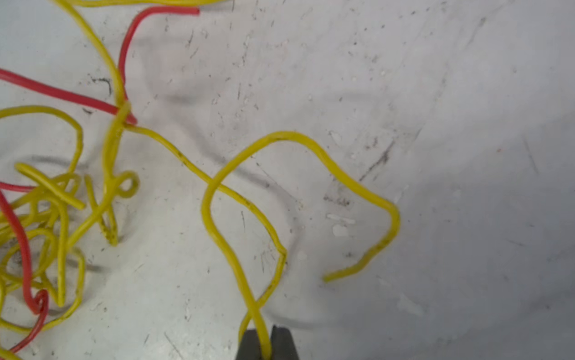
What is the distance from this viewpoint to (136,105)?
14.8 cm

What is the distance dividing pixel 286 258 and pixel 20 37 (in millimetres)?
192

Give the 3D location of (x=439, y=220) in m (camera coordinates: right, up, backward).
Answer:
(0.057, -0.014, -0.123)

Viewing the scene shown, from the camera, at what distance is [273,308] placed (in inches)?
5.08

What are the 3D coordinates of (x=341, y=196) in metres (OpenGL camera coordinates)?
(0.022, -0.006, -0.129)

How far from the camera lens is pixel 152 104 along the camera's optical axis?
0.147 meters

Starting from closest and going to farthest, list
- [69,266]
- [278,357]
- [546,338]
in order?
[278,357] → [546,338] → [69,266]

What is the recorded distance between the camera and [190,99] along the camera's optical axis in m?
0.144

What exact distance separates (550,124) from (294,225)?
0.101m

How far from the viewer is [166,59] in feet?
0.485

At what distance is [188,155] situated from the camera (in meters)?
0.141

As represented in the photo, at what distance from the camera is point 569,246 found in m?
0.116

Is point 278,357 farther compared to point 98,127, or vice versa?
point 98,127

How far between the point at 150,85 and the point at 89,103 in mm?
35

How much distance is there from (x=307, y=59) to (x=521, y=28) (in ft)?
0.271

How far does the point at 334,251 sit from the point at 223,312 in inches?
2.11

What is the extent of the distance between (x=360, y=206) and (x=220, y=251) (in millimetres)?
62

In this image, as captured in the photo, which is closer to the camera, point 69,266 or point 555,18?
point 555,18

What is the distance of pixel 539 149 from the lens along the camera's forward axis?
0.394 feet

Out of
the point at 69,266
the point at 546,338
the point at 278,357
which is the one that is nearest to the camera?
the point at 278,357

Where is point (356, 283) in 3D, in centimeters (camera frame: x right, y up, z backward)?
(2.6, -3.8, -12.5)

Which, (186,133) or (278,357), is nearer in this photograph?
(278,357)

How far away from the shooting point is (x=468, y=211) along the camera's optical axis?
12.2cm
